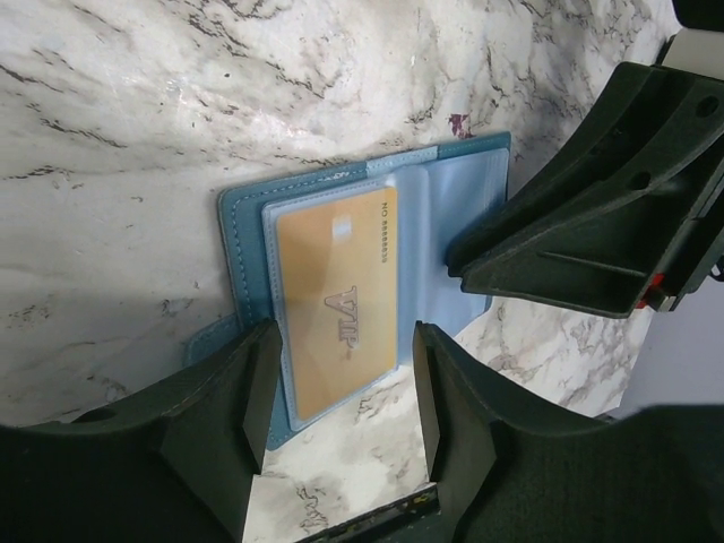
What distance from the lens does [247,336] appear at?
0.13 metres

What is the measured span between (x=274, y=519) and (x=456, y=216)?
15.9 centimetres

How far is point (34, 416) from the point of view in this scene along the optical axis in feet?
0.38

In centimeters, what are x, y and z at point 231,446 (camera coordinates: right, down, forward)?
(-3.0, 3.8, 10.0)

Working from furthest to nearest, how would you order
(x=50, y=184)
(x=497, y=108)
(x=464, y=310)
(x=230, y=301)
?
(x=464, y=310)
(x=497, y=108)
(x=230, y=301)
(x=50, y=184)

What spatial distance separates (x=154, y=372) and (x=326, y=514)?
0.13 metres

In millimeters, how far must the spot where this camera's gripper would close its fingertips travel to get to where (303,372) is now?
31

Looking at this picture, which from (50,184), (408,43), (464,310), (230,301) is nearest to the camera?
(50,184)

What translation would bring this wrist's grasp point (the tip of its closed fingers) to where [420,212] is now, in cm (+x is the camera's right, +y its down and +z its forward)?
(2.9, -4.6, 3.6)

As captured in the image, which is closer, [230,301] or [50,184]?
[50,184]

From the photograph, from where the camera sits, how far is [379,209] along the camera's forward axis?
0.17m

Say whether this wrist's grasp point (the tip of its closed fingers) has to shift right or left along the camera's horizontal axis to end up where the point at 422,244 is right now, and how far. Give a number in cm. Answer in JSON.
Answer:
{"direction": "right", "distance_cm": 3.1}

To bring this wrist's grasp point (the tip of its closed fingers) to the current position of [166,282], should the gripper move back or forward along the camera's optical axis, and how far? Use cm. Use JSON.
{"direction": "back", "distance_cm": 1.9}

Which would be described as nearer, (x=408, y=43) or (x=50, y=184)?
(x=50, y=184)

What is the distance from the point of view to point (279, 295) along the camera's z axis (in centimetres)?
15.1

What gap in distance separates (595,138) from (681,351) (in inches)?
22.84

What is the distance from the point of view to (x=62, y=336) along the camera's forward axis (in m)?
0.12

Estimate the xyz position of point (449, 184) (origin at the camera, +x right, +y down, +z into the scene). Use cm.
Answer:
(3.7, -4.0, 19.4)

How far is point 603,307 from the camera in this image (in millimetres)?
204

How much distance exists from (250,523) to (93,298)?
0.12 meters

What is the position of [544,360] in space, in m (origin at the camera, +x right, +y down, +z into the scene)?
(0.151, 0.070, 0.372)

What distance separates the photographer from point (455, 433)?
0.09 m

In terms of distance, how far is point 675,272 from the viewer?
0.654 ft

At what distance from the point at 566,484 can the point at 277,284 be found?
0.378ft

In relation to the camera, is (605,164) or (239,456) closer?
(239,456)

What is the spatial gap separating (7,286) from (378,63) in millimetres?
132

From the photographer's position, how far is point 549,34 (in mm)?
232
